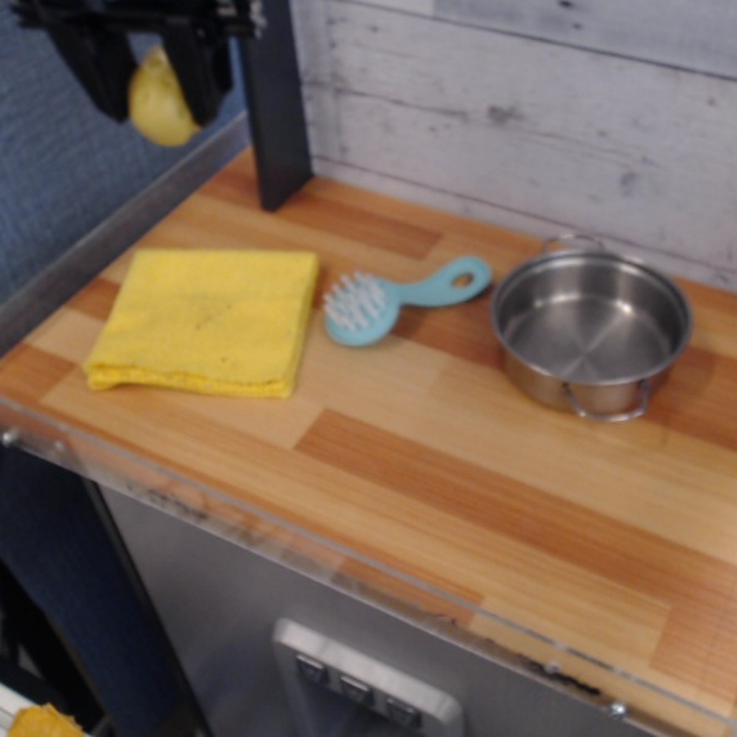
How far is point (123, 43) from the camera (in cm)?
39.0
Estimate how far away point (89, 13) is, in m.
0.361
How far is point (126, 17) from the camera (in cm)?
35.9
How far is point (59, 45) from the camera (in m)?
0.364
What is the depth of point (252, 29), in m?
0.352
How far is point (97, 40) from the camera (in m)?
0.372
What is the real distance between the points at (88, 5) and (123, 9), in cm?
1.6
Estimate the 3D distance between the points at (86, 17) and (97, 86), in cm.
2.8
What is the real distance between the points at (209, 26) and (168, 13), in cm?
1.7
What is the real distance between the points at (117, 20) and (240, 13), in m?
0.052
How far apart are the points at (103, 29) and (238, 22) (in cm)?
5.9
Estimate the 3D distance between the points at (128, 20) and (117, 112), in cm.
4.4
